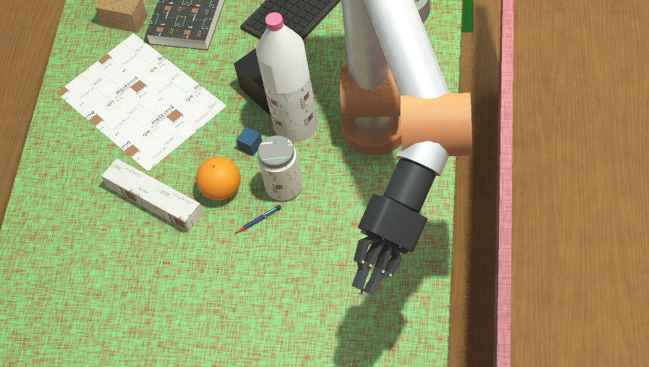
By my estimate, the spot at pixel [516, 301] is 2.7 m from the camera.
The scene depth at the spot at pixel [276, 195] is 2.2 m.
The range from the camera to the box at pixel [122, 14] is 2.5 m.
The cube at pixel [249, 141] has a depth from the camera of 2.3 m.
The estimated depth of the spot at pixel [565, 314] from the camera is 2.7 m.
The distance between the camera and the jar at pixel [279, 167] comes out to 2.1 m.
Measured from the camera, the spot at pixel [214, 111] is 2.4 m away.
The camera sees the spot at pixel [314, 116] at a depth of 2.3 m.
